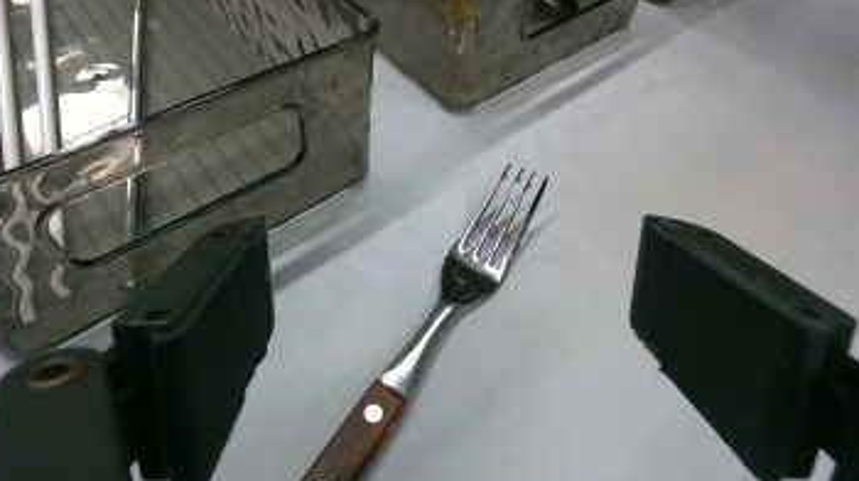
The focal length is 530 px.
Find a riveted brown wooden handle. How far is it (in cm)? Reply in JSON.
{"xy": [364, 430], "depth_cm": 16.3}
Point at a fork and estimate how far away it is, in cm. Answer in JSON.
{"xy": [482, 253], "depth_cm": 21.5}
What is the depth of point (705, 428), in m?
0.179
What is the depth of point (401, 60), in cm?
27.7
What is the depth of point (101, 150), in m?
0.140
